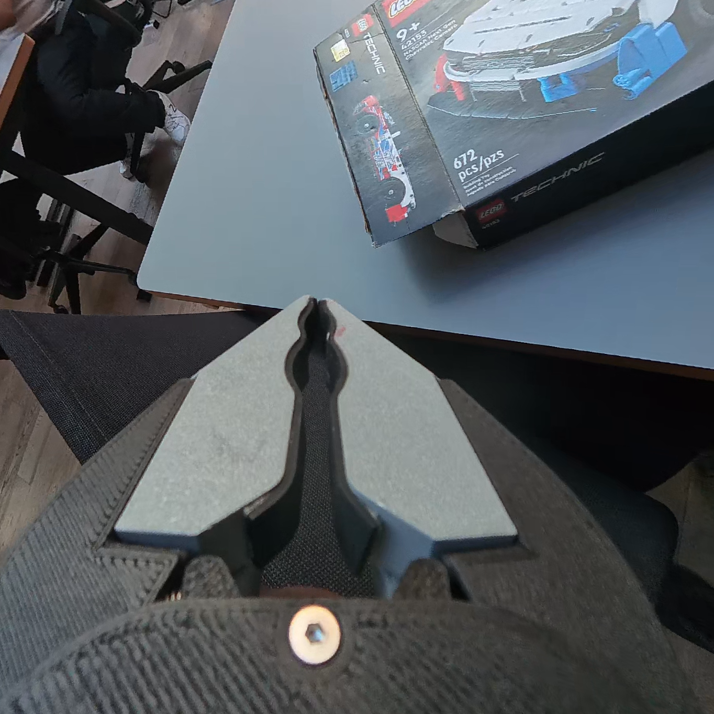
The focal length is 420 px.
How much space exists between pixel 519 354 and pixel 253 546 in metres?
0.39

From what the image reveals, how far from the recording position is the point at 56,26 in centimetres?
135.6

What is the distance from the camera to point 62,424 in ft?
0.76

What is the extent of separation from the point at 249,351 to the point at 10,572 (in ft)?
0.20

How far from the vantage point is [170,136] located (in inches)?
76.85

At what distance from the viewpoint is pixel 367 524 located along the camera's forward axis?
0.07 m

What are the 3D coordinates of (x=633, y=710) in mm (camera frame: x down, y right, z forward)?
(38, 30, 50)

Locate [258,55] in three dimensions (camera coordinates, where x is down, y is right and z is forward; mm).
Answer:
(-441, -146, 588)

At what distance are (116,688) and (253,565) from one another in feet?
0.10

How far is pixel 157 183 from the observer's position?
78.97 inches

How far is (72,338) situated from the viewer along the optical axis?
0.31 m

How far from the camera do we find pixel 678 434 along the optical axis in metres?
0.40

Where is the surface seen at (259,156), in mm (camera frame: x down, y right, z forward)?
(-264, -130, 533)

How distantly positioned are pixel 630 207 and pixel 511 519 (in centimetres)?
33.8

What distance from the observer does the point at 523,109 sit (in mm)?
306

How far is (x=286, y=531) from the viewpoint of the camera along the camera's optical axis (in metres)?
0.08

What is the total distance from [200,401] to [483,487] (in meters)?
0.06

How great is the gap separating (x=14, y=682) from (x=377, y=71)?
44.3cm
